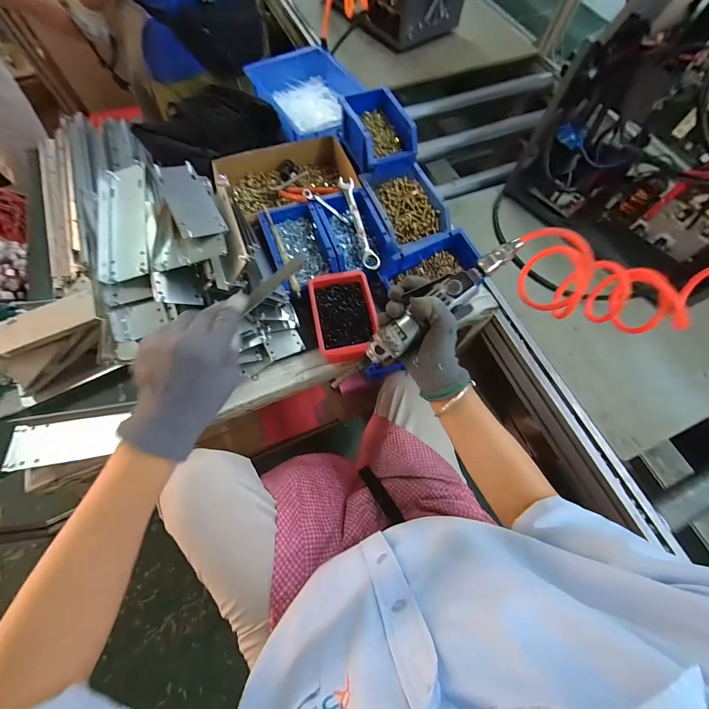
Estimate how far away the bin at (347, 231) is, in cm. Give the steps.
Edges: (328, 194), (365, 270)
Real span across the line of sight ~ 15.5 cm
Span in the image = sqrt((365 - 328)**2 + (270 - 194)**2) = 85 px
Focal length ~ 310 px
Depth = focal length * real span / span in the image = 310 * 15.5 / 85 = 56.5 cm
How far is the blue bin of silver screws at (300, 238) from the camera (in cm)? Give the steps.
Edges: (261, 212), (303, 289)
Real span across the line of sight ~ 15.7 cm
Span in the image = sqrt((303 - 261)**2 + (289 - 212)**2) = 88 px
Depth = focal length * real span / span in the image = 310 * 15.7 / 88 = 55.3 cm
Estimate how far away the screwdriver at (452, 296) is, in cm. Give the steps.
Edges: (344, 390), (519, 238)
Real span across the line of sight ~ 28.0 cm
Span in the image = sqrt((519 - 344)**2 + (390 - 238)**2) = 232 px
Depth = focal length * real span / span in the image = 310 * 28.0 / 232 = 37.4 cm
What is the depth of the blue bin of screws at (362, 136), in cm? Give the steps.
Edges: (379, 88), (379, 177)
Real span across the line of sight ~ 17.4 cm
Span in the image = 177 - 88 = 89 px
Depth = focal length * real span / span in the image = 310 * 17.4 / 89 = 60.6 cm
